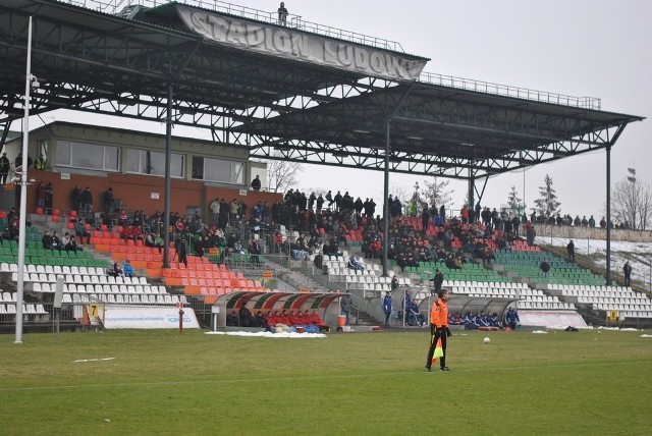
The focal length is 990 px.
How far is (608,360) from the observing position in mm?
26141

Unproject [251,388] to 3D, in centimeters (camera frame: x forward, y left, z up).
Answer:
(1730, 130, -297)

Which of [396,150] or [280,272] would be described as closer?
[280,272]

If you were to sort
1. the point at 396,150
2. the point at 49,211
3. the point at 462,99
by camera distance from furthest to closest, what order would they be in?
the point at 396,150, the point at 462,99, the point at 49,211

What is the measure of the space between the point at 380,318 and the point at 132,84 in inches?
671

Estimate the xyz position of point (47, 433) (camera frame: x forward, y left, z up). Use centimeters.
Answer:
(1224, 344, -266)

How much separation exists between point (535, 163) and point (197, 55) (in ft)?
102

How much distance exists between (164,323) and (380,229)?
2645 centimetres

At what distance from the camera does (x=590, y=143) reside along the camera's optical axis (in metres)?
64.7

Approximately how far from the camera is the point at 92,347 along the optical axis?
27.3 metres

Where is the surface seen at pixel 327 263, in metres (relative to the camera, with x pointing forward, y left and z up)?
(53.59, -0.08, -2.45)

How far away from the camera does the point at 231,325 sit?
129ft

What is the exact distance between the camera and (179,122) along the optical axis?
192ft

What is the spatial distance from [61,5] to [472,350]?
70.5ft

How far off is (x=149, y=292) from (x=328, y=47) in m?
15.0

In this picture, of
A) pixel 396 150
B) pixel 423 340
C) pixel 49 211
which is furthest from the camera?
pixel 396 150

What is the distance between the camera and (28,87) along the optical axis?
28.2 metres

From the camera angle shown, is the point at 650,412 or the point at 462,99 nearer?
the point at 650,412

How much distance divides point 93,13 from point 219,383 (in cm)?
2584

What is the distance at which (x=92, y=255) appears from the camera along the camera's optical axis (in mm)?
44219

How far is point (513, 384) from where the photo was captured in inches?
744

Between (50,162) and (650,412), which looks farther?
(50,162)

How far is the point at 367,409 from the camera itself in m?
15.0
